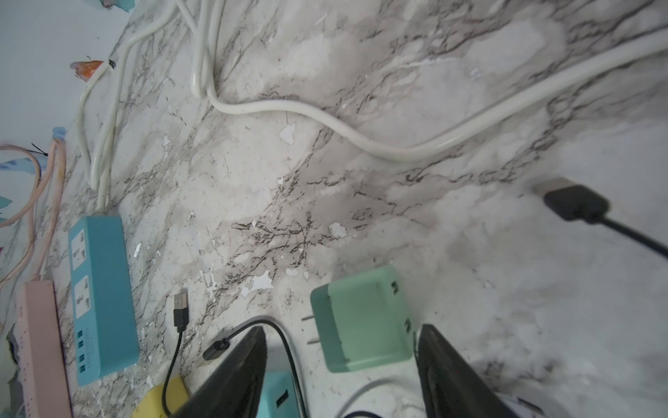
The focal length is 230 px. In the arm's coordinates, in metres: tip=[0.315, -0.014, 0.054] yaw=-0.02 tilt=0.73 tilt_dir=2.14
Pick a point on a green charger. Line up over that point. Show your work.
Green charger: at (362, 318)
Spot straight below the gripper: (352, 327)
Error right in the picture: about 0.005 m
Error up in the picture: about 0.004 m
Picture right, in the arm's axes = (cos(yaw), sin(yaw)) = (cos(-0.02), sin(-0.02)) = (1.000, -0.020)
Picture up, in the arm's axes = (-sin(yaw), cos(yaw)) = (0.020, 1.000)
Move = error right * picture right + error up * picture up = 0.005 * (1.000, -0.020) + 0.004 * (0.020, 1.000) = (0.005, 0.004) m
Goal = tip + move = (0.315, -0.014) + (0.005, 0.004) = (0.320, -0.010) m
Length of the move = sqrt(0.005^2 + 0.004^2) = 0.006 m
Lined up before moving (within 0.02 m)? 0.006 < 0.02, so yes
